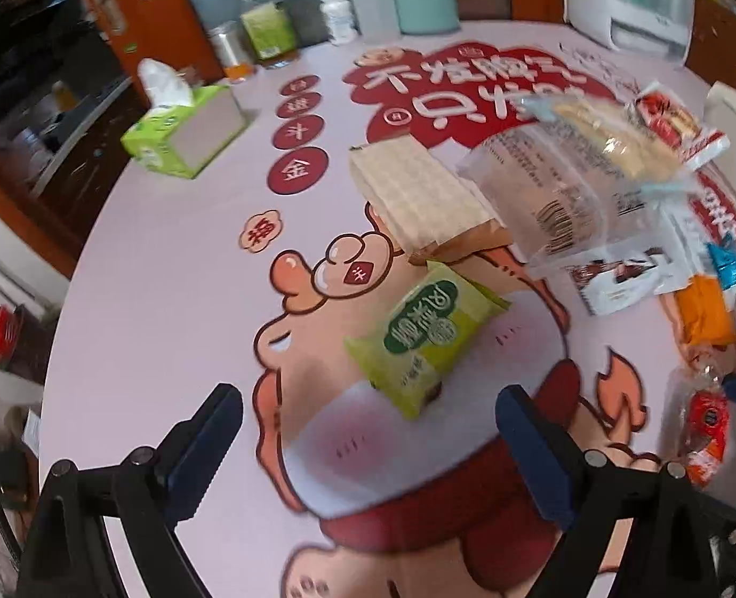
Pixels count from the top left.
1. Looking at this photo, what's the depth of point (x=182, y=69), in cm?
39.6 cm from the camera.
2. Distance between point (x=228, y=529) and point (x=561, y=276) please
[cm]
I'd say 23.3 cm.
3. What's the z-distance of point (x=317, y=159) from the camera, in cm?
Around 25.8 cm.
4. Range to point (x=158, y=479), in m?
It's 0.060 m away.
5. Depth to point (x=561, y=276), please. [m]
Looks like 0.165 m.
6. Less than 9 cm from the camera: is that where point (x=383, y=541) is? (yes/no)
no
